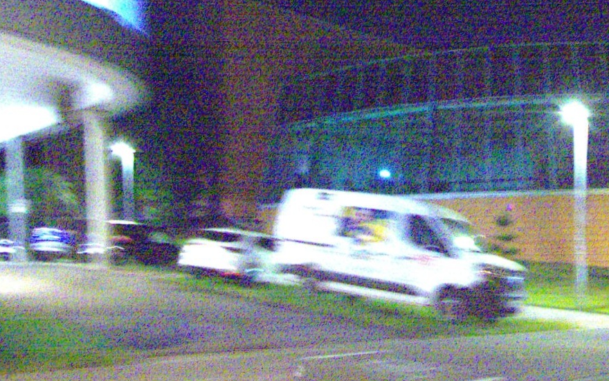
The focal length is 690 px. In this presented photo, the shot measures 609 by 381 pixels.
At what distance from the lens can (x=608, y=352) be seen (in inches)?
373

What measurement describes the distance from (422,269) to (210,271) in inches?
237

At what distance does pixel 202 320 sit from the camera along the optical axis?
36.8 feet

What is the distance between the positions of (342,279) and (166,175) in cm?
2392

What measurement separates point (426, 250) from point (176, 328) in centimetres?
549

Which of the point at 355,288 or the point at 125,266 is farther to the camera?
the point at 125,266

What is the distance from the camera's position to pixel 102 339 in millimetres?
9185

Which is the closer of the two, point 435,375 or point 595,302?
point 435,375

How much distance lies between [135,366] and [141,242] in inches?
602

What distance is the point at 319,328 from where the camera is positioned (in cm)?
1125

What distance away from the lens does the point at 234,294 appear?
15.0 meters

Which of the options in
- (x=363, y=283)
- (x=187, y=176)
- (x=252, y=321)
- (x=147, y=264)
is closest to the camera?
(x=252, y=321)

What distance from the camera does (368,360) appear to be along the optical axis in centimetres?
851

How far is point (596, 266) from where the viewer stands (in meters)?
27.8

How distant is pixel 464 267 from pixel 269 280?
488 cm

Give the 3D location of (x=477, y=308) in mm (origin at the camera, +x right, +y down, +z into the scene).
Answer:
(3265, 2137, 12644)

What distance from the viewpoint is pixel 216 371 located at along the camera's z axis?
7592mm

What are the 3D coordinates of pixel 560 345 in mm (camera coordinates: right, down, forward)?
(3936, 2277, 10119)

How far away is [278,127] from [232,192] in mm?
5213

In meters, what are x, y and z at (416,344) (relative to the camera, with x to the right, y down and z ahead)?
(1.67, 2.19, 9.95)

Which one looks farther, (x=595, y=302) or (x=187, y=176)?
(x=187, y=176)

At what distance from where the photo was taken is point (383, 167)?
176 ft

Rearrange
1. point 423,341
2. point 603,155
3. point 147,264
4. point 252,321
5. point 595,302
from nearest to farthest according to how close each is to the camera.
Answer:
1. point 423,341
2. point 252,321
3. point 595,302
4. point 147,264
5. point 603,155
